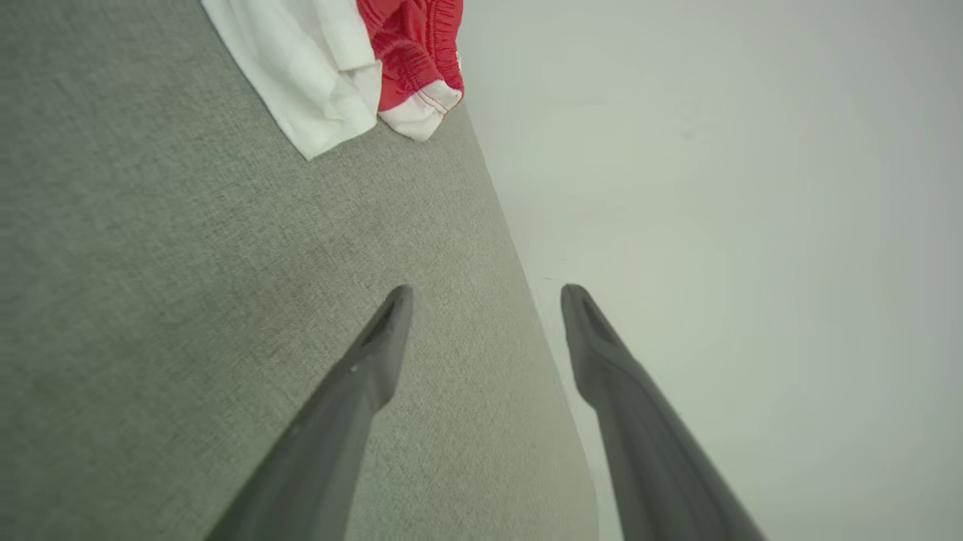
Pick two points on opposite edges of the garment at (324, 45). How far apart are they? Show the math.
Physical size ≈ 5.0 cm
Opposite edges: (250, 82), (365, 25)
Size in the image = √((365 - 250)² + (82 - 25)²) = 128 px
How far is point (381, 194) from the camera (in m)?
0.197
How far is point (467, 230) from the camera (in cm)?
29.5
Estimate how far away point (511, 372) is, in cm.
32.8
